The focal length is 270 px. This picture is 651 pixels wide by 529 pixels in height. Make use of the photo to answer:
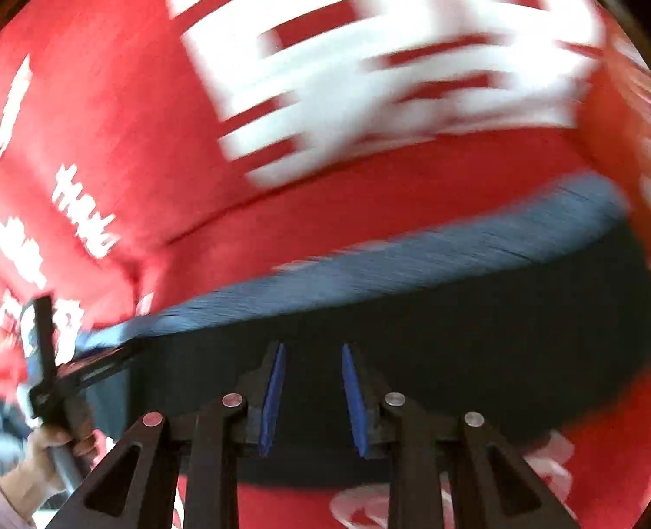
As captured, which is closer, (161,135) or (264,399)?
(264,399)

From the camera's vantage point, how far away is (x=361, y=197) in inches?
8.32

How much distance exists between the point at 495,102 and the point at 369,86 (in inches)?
4.51

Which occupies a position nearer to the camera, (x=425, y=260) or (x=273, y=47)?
(x=273, y=47)

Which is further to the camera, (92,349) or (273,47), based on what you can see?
(92,349)

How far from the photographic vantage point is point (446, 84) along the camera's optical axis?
0.493 feet

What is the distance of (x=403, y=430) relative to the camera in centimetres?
6.4

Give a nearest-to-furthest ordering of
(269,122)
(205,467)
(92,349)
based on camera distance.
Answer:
(205,467)
(269,122)
(92,349)

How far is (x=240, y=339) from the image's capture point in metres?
0.217

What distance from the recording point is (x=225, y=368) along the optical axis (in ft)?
0.699

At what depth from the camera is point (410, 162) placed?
20.4cm

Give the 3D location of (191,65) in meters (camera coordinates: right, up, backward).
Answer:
(-0.086, 0.135, -0.125)

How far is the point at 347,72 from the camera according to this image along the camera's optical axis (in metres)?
0.140

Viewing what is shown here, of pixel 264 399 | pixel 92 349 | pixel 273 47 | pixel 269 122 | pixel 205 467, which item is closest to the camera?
pixel 205 467

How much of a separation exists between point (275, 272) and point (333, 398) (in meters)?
0.111

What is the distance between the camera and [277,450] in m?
0.173

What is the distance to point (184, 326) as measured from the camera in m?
0.254

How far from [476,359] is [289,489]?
0.575ft

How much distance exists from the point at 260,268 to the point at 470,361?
7.14 inches

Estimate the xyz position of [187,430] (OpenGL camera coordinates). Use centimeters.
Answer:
(-4.1, -5.0, -6.1)

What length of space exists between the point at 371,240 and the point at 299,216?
0.071 m

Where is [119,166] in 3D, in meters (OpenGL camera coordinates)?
(-0.180, 0.090, -0.173)

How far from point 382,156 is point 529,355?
0.192 metres
